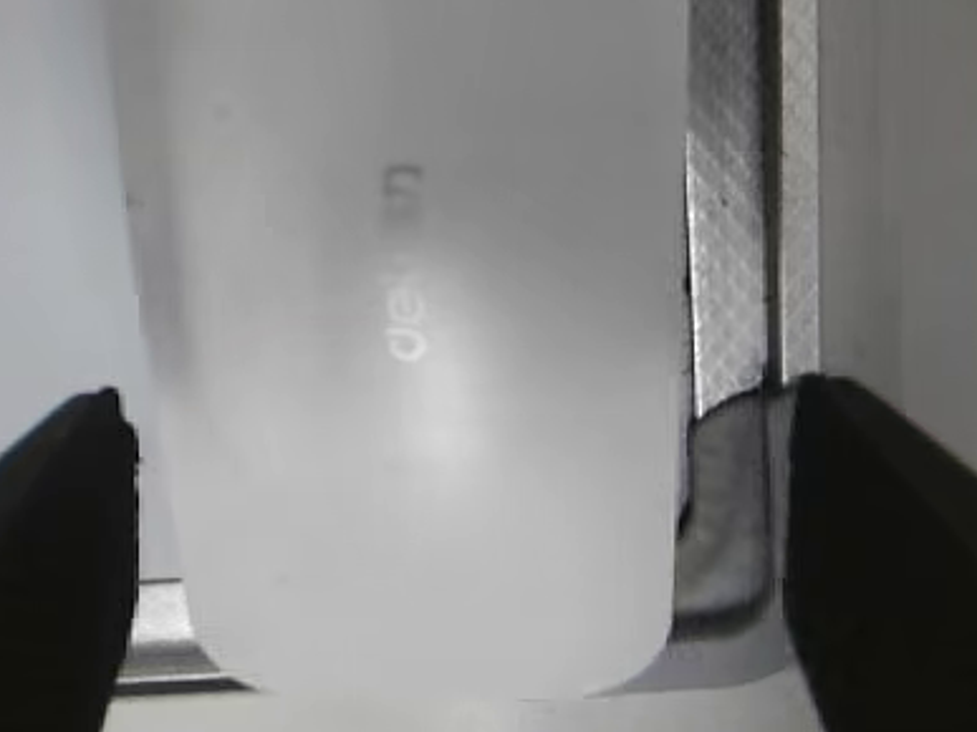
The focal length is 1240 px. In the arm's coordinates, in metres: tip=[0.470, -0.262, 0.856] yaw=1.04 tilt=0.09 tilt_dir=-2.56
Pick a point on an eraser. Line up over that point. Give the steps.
Eraser: pixel (387, 155)
Where the gripper would land: (467, 356)
Gap right in the image ≈ -0.009 m
Gap up in the image ≈ 0.024 m
Image right, in the arm's axes = (cos(yaw), sin(yaw)) = (cos(1.04), sin(1.04)) = (0.506, 0.862)
Image up, in the arm's axes = (-sin(yaw), cos(yaw)) = (-0.862, 0.506)
Move = gap right * image right + gap up * image up = -0.009 * (0.506, 0.862) + 0.024 * (-0.862, 0.506) = (-0.025, 0.004) m
Goal = tip + move = (0.470, -0.262) + (-0.025, 0.004) = (0.445, -0.258) m
Length of the move = sqrt((-0.025)^2 + 0.004^2) = 0.025 m
Lined up before moving (within 0.02 m)? 0.025 >= 0.02, so no
